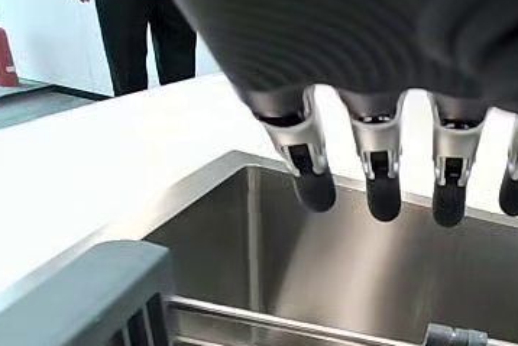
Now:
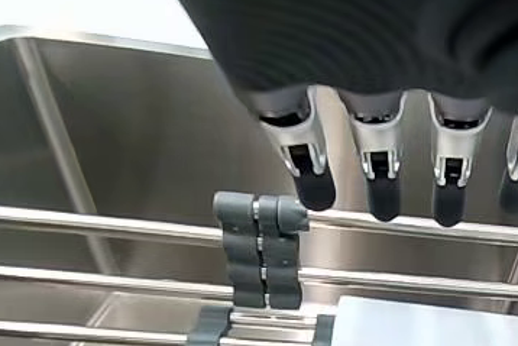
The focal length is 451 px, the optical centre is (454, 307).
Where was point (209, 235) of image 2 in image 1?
out of view
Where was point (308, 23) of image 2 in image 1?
on the gripper
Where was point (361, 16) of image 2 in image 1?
on the gripper
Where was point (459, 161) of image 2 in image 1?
on the gripper
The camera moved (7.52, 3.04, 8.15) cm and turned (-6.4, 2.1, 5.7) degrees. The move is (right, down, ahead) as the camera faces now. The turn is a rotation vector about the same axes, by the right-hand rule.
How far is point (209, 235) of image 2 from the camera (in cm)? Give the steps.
In image 1: out of view, so can't triangulate
Estimated depth ≈ 20.8 cm
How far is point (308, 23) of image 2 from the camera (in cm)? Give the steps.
In image 1: it moves with the camera, so can't triangulate
Estimated depth ≈ 6.7 cm
